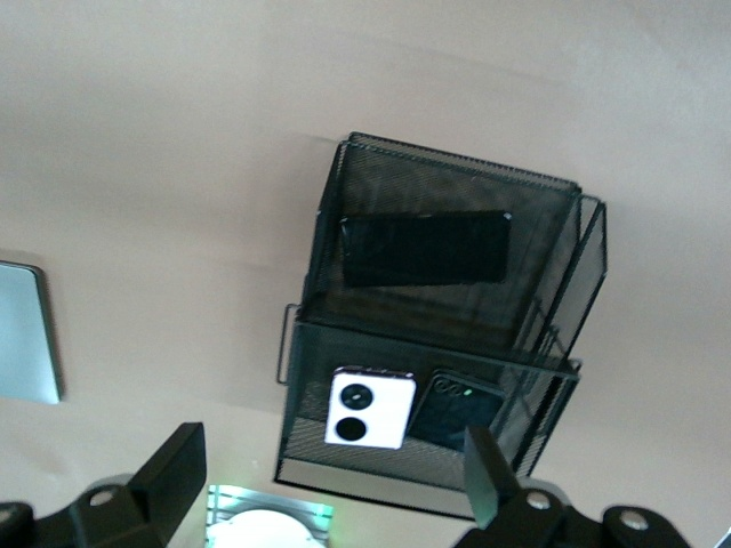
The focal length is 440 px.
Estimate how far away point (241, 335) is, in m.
0.56
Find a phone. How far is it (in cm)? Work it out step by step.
Location: (458, 400)
Edges: (421, 398), (488, 425)
Apparent size = √((488 − 421)² + (425 − 398)²) = 72 px
Physical size ≈ 7.3 cm
Distance from the camera = focal length × physical size ÷ apparent size = 440 × 7.3 ÷ 72 = 44.6 cm
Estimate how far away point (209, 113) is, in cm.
44.9
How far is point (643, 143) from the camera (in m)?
0.44
